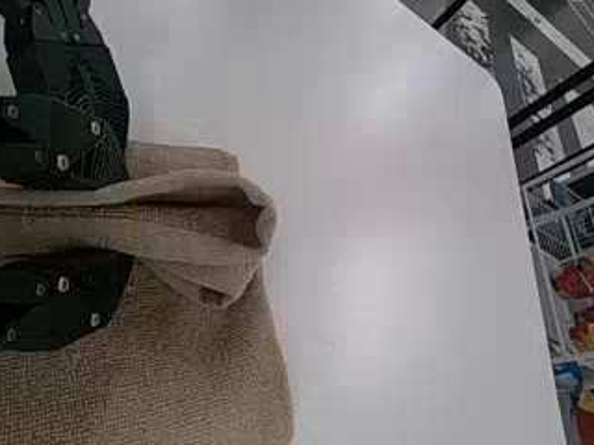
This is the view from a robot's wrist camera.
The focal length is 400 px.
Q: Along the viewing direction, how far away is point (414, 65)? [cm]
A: 57
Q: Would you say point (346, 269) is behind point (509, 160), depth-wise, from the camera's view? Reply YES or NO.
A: NO
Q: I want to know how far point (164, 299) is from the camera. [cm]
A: 24
